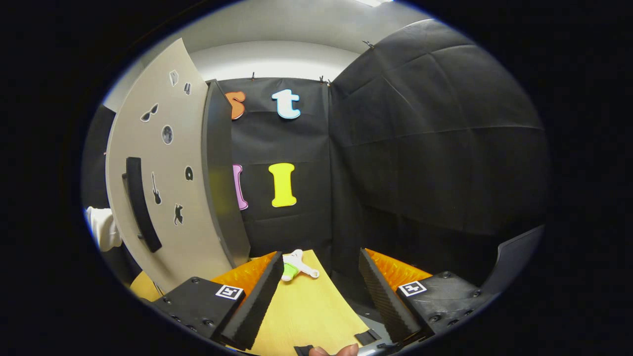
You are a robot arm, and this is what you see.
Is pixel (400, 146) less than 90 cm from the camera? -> Yep
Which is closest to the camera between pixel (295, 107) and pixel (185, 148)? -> Pixel (185, 148)
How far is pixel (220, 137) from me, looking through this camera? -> 52 cm
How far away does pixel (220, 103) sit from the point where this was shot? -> 48 cm
